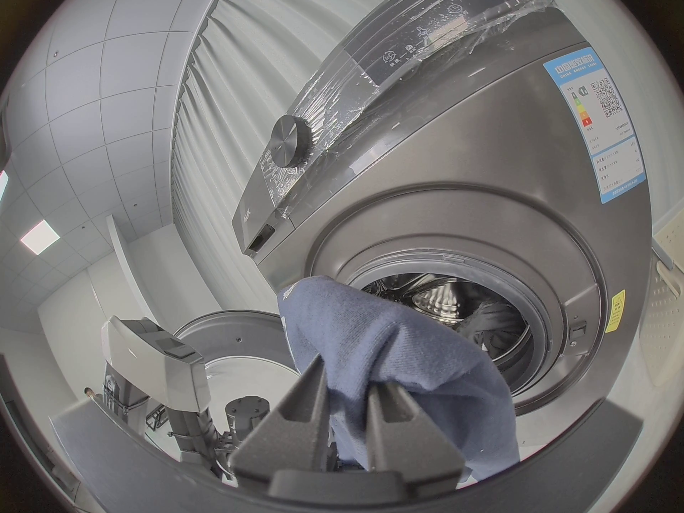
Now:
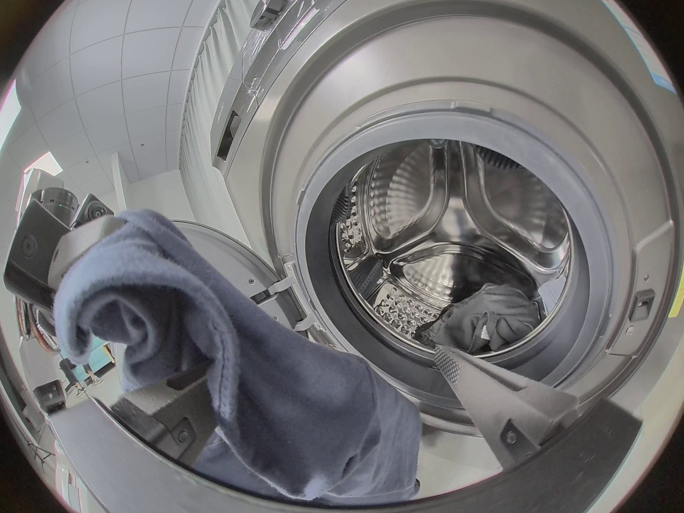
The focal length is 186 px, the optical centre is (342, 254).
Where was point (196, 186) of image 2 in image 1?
[196, 240]
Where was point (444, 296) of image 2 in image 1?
[451, 313]
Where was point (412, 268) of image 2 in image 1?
[420, 296]
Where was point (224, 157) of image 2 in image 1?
[255, 249]
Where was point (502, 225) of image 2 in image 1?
hidden
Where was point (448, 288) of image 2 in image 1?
[453, 305]
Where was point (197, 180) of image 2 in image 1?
[196, 234]
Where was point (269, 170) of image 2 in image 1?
[308, 269]
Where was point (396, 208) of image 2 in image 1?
hidden
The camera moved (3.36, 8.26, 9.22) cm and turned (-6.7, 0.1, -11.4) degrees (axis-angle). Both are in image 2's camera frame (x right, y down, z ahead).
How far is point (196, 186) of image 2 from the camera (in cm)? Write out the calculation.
Match in image 1: (196, 240)
Lens distortion: too large to triangulate
Depth by eye ~ 235.4 cm
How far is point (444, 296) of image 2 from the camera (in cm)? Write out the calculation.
Match in image 1: (451, 313)
Lens distortion: too large to triangulate
Depth by eye ~ 47.1 cm
